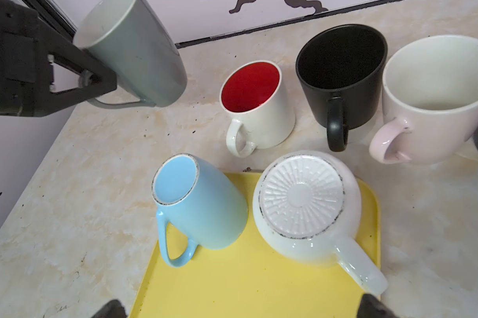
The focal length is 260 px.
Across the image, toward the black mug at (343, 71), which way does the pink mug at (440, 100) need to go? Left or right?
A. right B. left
B. left
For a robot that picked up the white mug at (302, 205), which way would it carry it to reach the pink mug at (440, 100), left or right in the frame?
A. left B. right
B. right
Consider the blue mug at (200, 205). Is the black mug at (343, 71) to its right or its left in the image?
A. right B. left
A. right
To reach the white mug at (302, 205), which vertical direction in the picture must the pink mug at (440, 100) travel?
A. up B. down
B. down
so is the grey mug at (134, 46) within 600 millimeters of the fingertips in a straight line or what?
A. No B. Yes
B. Yes
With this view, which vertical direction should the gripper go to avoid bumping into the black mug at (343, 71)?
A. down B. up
A. down
